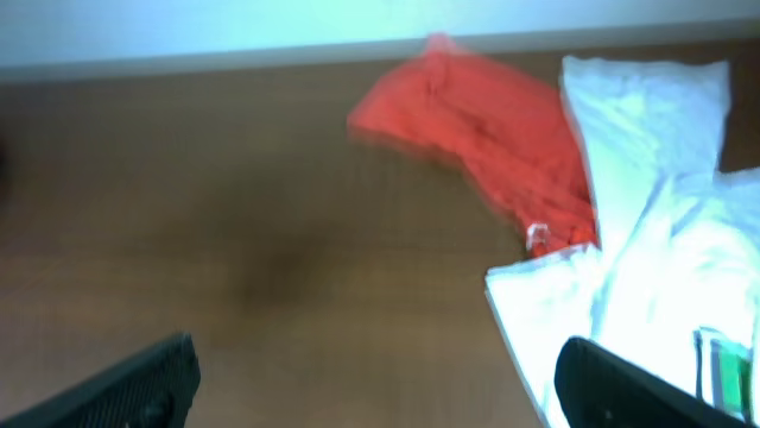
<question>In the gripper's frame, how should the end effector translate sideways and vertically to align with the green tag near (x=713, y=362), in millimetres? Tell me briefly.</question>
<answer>Go 285 mm right and 179 mm down.</answer>
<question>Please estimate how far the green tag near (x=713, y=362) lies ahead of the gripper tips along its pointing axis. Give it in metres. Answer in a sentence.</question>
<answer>The forward offset of the green tag near (x=713, y=362) from the gripper's fingertips along the tool axis is 0.173 m.</answer>
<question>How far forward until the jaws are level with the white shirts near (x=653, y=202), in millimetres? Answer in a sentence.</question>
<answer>Looking down the gripper's axis, the fingertips are behind the white shirts near (x=653, y=202) by 311 mm.</answer>
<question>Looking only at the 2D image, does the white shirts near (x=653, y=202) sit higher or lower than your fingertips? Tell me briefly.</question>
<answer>In the 2D image, the white shirts near (x=653, y=202) appears higher than the fingertips.</answer>
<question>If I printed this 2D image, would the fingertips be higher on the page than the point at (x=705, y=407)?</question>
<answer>Yes.</answer>
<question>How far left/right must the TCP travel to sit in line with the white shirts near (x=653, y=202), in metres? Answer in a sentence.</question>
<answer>Laterally, the white shirts near (x=653, y=202) lies away from the gripper tips by 0.297 m right.</answer>
